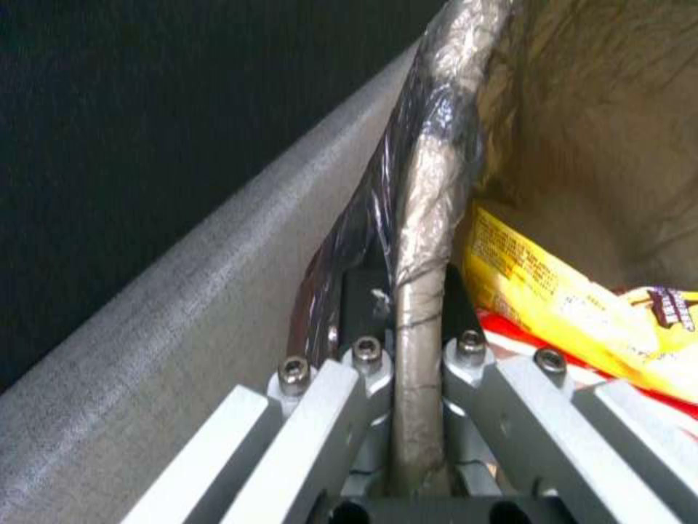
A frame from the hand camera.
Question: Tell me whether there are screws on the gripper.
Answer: Yes, there are screws on the gripper.

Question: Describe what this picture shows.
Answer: A metal gripper reaches around the rim of a container lined with a thin, dark, see-through plastic bag, with yellow and red packaging inside and a gray surface to the left.

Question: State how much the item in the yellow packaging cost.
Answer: The photo can't show what the item in the yellow packaging cost.

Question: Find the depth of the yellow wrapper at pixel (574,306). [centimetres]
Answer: Around 19.9 centimeters.

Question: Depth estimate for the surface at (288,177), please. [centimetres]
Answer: Around 29.3 centimeters.

